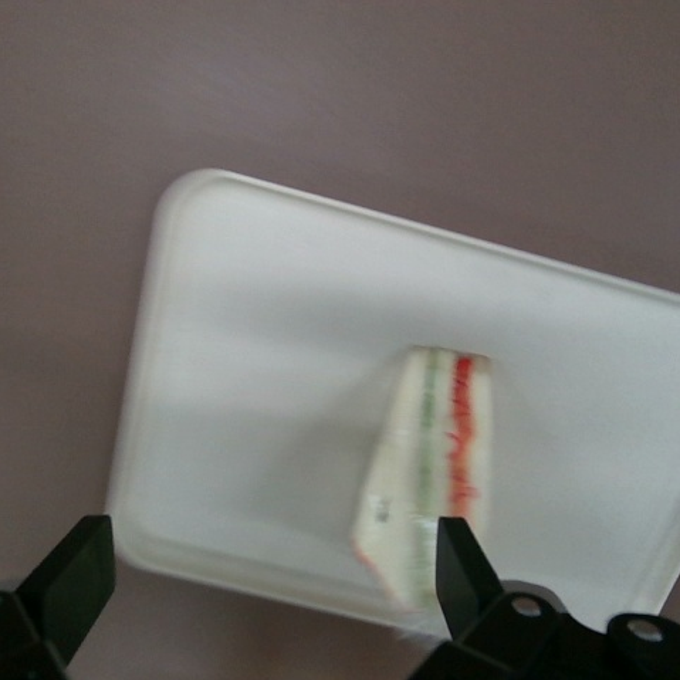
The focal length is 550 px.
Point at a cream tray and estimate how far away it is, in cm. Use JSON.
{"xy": [261, 327], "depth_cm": 33.1}
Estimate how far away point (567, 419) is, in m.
0.34
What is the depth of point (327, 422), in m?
0.35
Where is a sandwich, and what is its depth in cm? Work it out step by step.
Pixel: (430, 454)
Endpoints: (369, 466), (485, 491)
Size in the image = √((485 - 369)² + (491 - 466)²) = 119 px
Real size ≈ 7.3 cm
Distance = focal length · real size / size in the image = 550 · 7.3 / 119 = 33.7 cm
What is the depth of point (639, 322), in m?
0.32
